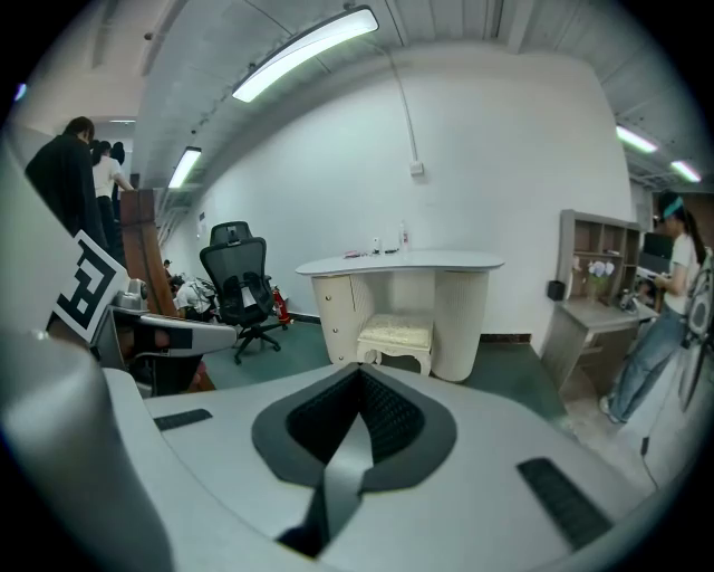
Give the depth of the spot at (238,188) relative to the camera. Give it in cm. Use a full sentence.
From the viewpoint of this photo, the spot at (238,188) is 177 cm away.

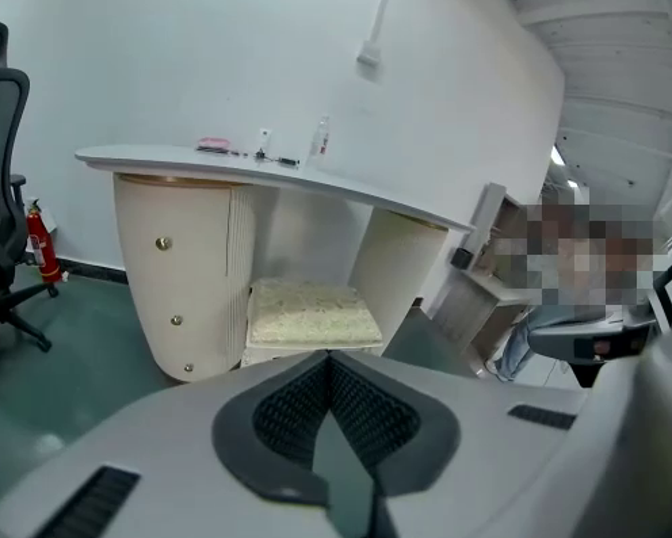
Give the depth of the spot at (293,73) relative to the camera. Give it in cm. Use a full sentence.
From the viewpoint of this photo, the spot at (293,73) is 58 cm away.

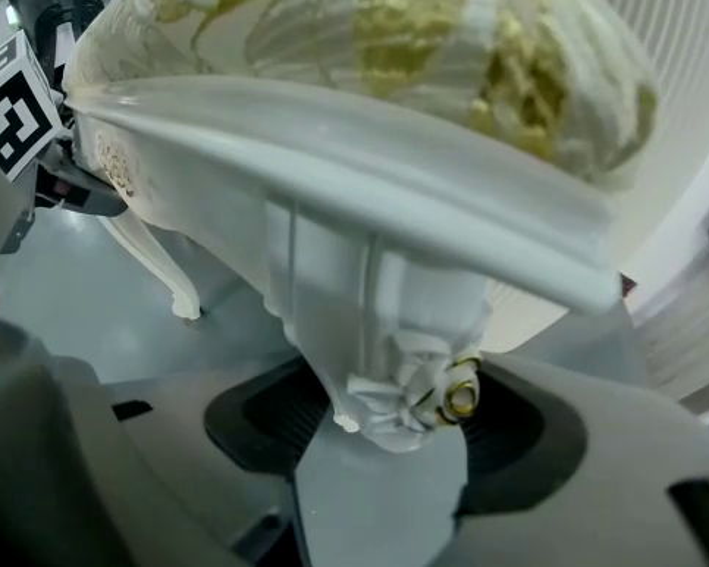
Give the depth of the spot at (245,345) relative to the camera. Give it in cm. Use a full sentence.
From the viewpoint of this photo, the spot at (245,345) is 38 cm away.

